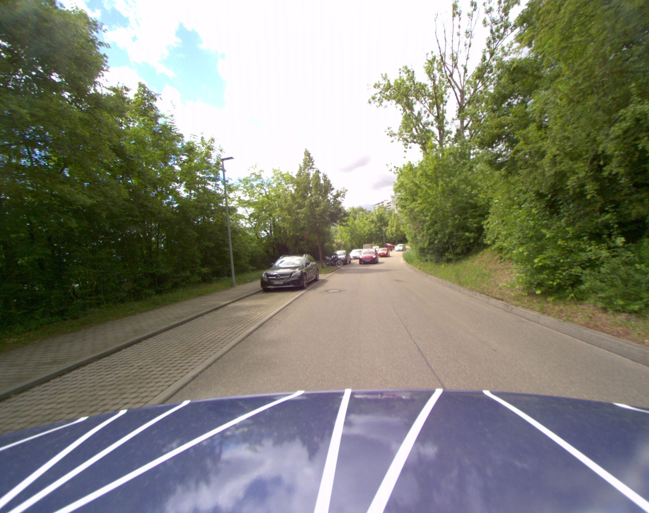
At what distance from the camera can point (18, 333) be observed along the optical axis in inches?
256

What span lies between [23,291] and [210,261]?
8.15m

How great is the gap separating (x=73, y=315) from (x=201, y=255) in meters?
7.04

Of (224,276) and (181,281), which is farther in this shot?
(224,276)

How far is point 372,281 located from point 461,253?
480 centimetres

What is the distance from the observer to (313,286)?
12.9 meters

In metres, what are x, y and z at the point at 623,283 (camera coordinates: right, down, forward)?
(4.67, 0.42, 3.78)

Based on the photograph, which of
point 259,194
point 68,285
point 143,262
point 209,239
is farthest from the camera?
point 259,194

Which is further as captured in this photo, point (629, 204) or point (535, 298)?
point (535, 298)

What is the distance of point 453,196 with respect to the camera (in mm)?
15106

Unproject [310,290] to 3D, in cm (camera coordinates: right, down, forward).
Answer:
(-55, 144, 1165)

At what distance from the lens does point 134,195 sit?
8.12 m

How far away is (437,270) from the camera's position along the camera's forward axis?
1435 centimetres

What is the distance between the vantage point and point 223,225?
51.9 ft

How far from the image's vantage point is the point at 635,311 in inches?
151

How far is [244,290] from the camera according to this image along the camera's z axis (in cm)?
1244

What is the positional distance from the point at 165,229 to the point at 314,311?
7.53 m

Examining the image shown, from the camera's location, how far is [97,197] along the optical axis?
6.52 metres

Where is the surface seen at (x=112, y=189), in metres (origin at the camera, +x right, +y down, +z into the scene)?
(-5.06, -1.61, 7.01)

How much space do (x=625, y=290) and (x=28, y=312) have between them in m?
12.6

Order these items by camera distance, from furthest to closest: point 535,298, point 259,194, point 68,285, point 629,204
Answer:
point 259,194
point 68,285
point 535,298
point 629,204

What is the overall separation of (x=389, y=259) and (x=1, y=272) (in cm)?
3298

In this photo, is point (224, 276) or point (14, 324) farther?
point (224, 276)
